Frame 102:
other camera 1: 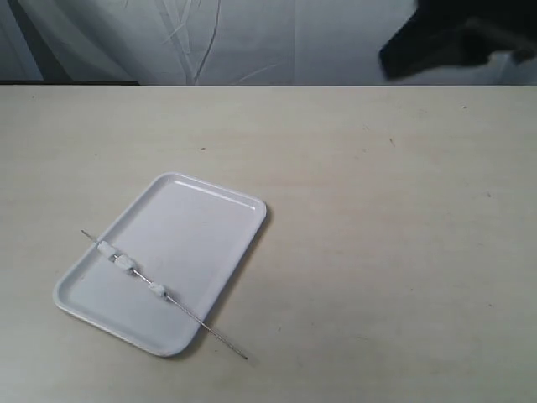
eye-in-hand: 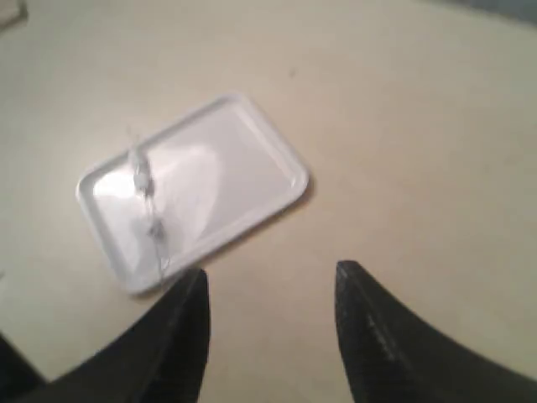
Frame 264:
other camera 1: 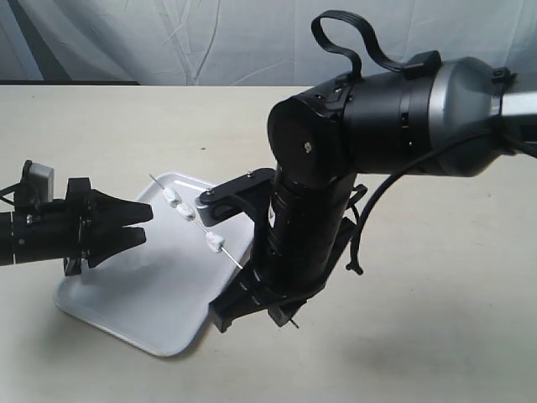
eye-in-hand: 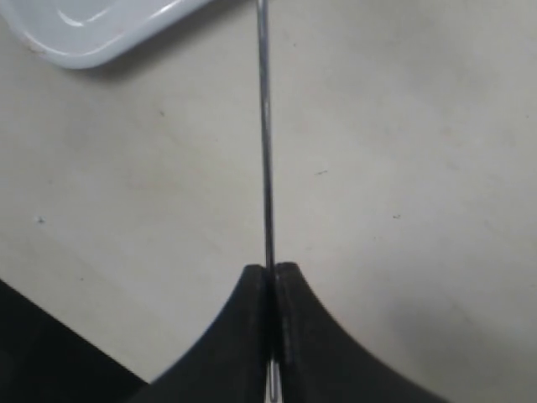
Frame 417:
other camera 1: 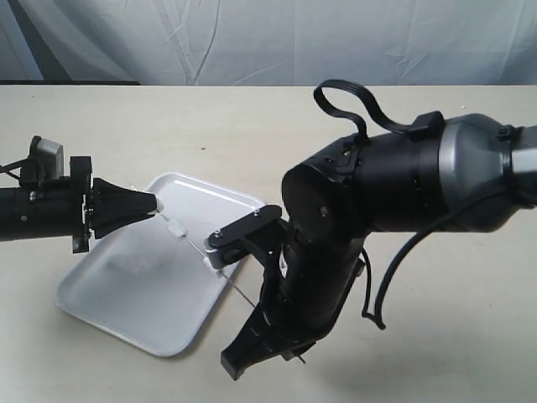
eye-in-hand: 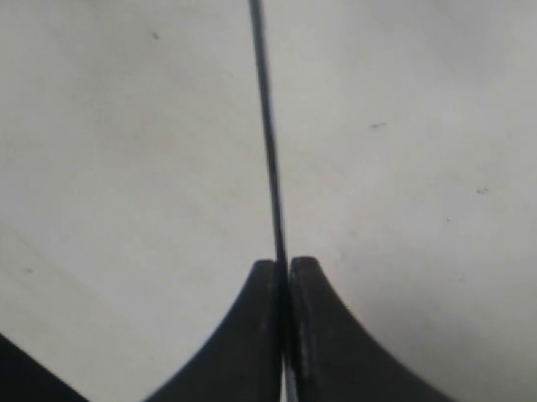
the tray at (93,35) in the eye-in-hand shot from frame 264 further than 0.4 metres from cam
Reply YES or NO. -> NO
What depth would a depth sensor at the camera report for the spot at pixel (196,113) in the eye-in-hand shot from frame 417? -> 0.163 metres
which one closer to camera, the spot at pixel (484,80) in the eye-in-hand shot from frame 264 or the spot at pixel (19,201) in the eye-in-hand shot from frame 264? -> The spot at pixel (484,80) in the eye-in-hand shot from frame 264
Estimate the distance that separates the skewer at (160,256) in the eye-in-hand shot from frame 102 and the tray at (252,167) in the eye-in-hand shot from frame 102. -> 0.150 metres
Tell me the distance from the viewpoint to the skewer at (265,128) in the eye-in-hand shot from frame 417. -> 0.161 metres
